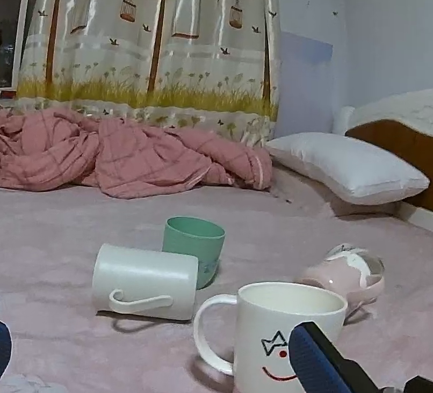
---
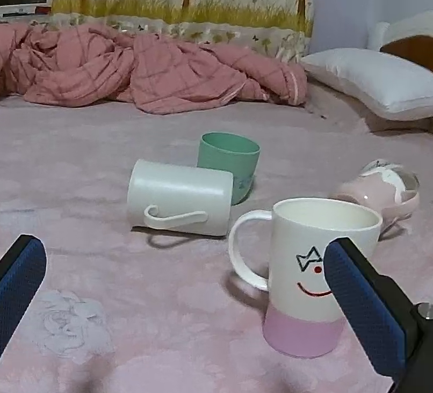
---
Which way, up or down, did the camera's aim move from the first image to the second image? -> Down
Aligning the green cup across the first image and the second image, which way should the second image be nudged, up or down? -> Down
